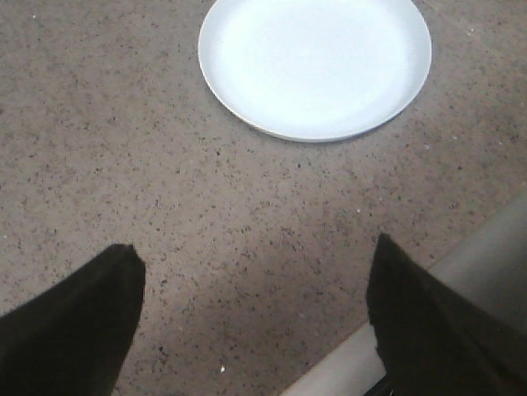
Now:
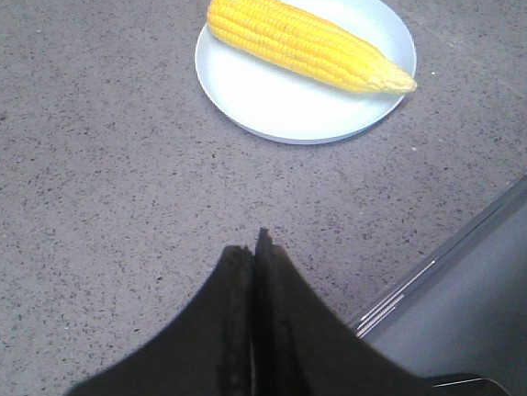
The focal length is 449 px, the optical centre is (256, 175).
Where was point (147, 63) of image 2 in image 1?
[148, 52]
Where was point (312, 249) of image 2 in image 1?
[320, 252]
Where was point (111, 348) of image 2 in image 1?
hidden
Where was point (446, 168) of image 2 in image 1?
[460, 168]
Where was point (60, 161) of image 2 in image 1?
[59, 158]
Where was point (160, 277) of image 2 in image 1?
[164, 279]
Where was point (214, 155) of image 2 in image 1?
[219, 153]
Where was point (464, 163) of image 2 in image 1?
[478, 162]
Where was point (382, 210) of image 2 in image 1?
[392, 212]
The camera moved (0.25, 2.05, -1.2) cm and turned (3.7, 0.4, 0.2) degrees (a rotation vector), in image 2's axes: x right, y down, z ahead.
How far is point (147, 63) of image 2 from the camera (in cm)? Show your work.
Same point in image 1: (148, 52)
Lens distortion: small
Without the rotation = (148, 52) rotated by (-3.7, -0.4, -0.2) degrees = (146, 83)
Disparity in y = 83 - 63 = 20 px
Pixels from centre = 83 - 175 = -92 px
Depth = (focal length · move down - pixels from centre · move ahead) / disparity = (449 · 2.05 - (-92) · (-1.2)) / 20 = (920.45 - 110.4) / 20 = 810.05 / 20 = 40.5 cm
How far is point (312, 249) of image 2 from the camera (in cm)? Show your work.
Same point in image 1: (320, 252)
Lens distortion: small
Without the rotation = (320, 252) rotated by (-3.7, -0.4, -0.2) degrees = (318, 282)
Disparity in y = 282 - 249 = 33 px
Pixels from centre = 282 - 175 = 107 px
Depth = (focal length · move down - pixels from centre · move ahead) / disparity = (449 · 2.05 - 107 · (-1.2)) / 33 = (920.45 - (-128.4)) / 33 = 1048.85 / 33 = 31.8 cm
